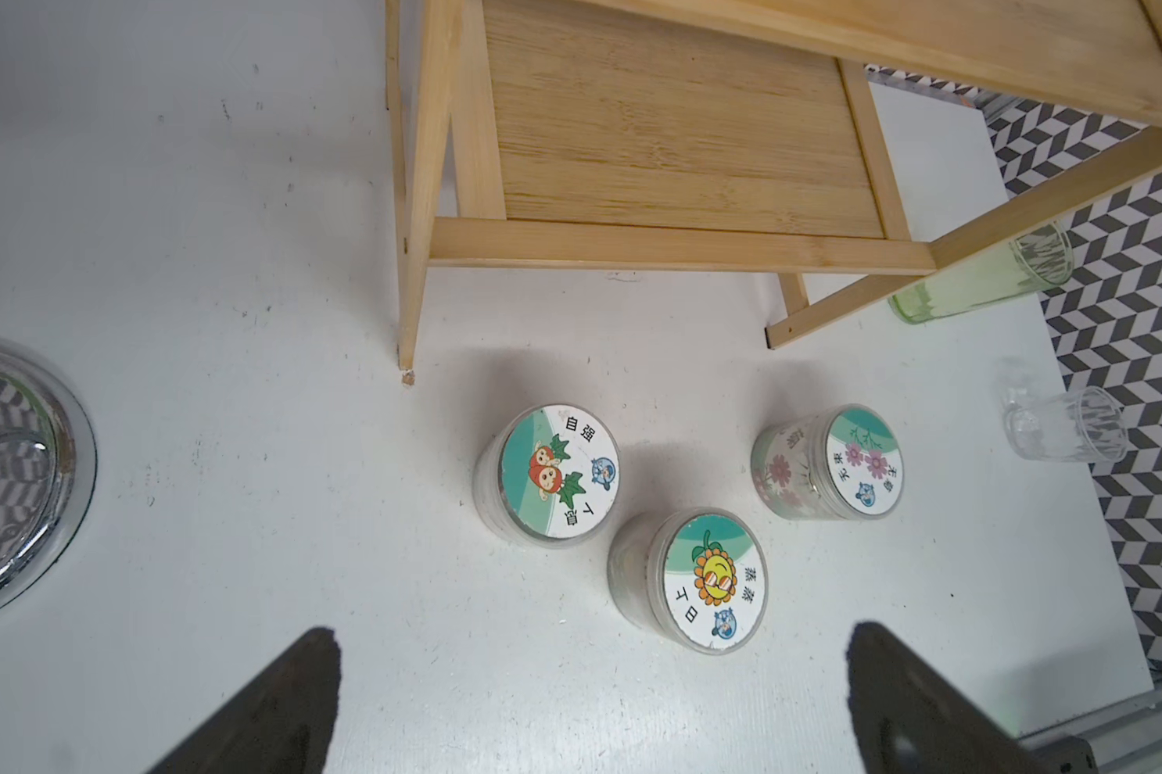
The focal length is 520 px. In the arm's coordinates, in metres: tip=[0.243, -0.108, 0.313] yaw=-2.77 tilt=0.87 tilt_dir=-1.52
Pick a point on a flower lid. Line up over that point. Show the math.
Flower lid: pixel (557, 469)
Spot straight below the gripper: (417, 564)
Offset right in the image ≈ 0.069 m
Offset up in the image ≈ 0.054 m
Image right, in the arm's axes = (cos(yaw), sin(yaw)) = (cos(-2.77), sin(-2.77)) = (-0.932, -0.363)
Image up, in the arm's axes = (-sin(yaw), cos(yaw)) = (0.363, -0.932)
Move = offset right · image right + offset up · image up = 0.069 · (-0.932, -0.363) + 0.054 · (0.363, -0.932) = (-0.045, -0.075) m
New position = tip + move = (0.243, -0.108) + (-0.045, -0.075) = (0.198, -0.183) m
Length of the move = √((-0.045)² + (-0.075)²) = 0.087 m
Lined up to begin with (within 0.02 m)? 0.087 ≥ 0.02, so no
